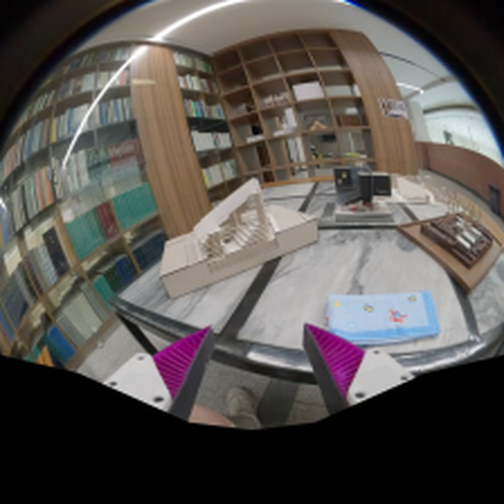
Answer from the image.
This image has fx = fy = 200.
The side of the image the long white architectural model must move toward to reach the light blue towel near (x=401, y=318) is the right.
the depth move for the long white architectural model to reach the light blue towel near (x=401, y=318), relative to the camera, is closer
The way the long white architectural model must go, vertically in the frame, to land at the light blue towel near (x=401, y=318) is down.
